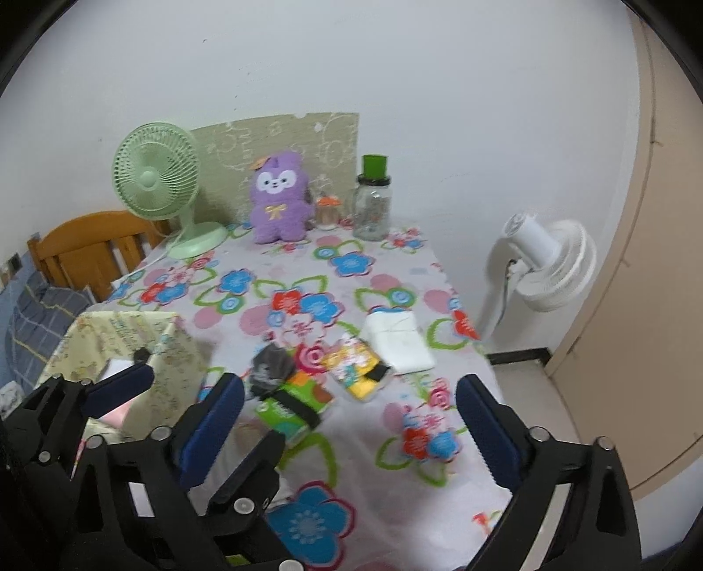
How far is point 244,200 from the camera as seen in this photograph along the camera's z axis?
65.3cm

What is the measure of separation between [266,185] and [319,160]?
0.506 ft

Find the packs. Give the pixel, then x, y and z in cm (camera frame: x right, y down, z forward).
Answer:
(290, 404), at (-5.9, 10.5, 25.5)

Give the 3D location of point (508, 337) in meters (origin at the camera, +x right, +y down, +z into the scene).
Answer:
(0.719, 0.167, 1.065)

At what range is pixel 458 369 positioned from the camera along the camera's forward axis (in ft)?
1.051

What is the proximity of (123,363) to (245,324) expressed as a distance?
208 mm

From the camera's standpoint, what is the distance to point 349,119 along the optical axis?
1.771 feet

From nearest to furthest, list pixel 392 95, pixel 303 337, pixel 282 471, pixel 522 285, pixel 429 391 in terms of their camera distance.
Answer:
1. pixel 282 471
2. pixel 429 391
3. pixel 303 337
4. pixel 392 95
5. pixel 522 285

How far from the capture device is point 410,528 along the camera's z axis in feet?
0.571

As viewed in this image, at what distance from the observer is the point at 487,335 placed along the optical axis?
1020 millimetres

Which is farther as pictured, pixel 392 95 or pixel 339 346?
pixel 392 95

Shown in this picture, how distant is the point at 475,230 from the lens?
2.388 feet

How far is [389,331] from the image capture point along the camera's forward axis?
13.25 inches

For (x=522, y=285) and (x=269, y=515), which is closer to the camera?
(x=269, y=515)

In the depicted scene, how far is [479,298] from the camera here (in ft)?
2.924

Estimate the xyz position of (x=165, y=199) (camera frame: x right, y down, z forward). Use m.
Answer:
(-0.369, -0.203, 0.423)

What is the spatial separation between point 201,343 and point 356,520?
11.98 inches

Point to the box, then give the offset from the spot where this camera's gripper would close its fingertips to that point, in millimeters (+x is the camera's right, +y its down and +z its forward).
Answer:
[132, 338], offset (-279, 12, 133)

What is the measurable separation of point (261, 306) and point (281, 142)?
428 mm
